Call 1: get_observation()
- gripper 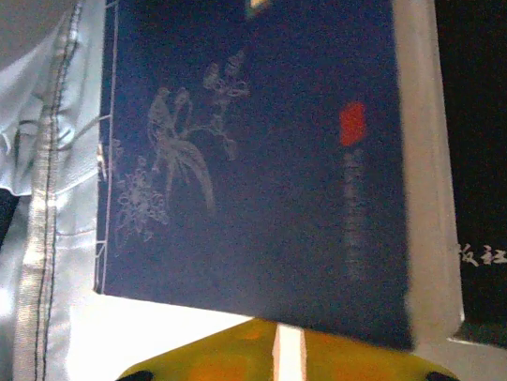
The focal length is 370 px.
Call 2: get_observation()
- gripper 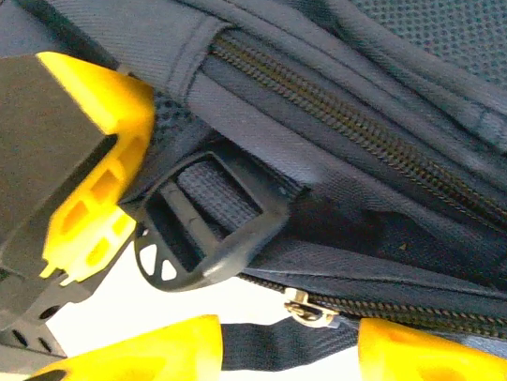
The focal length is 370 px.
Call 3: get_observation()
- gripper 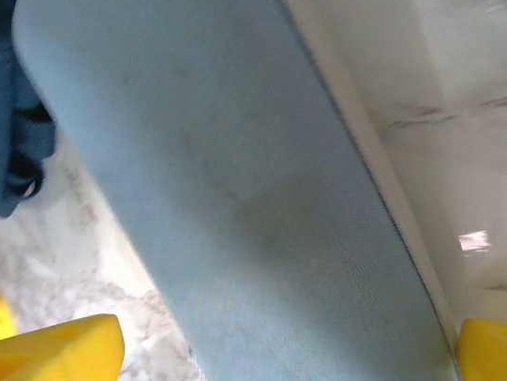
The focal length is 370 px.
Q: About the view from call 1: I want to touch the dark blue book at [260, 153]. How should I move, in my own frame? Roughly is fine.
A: 1 cm to the left, 4 cm up and 3 cm forward
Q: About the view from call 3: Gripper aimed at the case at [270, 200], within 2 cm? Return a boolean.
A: False
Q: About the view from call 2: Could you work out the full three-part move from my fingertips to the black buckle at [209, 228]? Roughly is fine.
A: 2 cm to the left, 2 cm up and 1 cm forward
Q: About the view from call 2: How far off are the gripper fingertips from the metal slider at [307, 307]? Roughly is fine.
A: 1 cm
